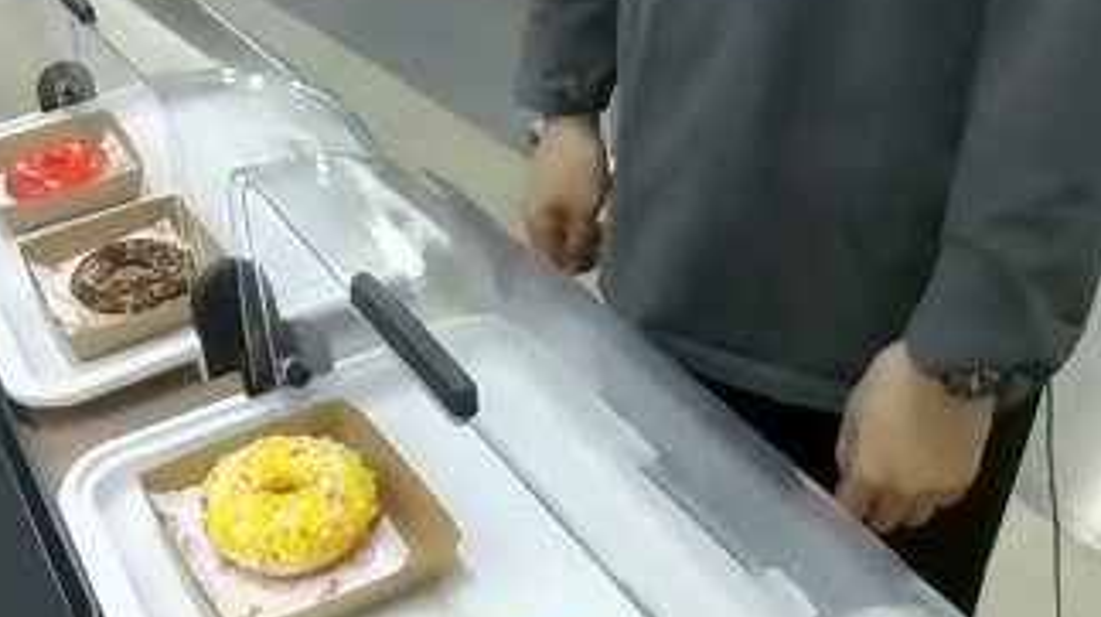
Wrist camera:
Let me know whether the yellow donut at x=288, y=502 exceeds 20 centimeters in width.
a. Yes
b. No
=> b
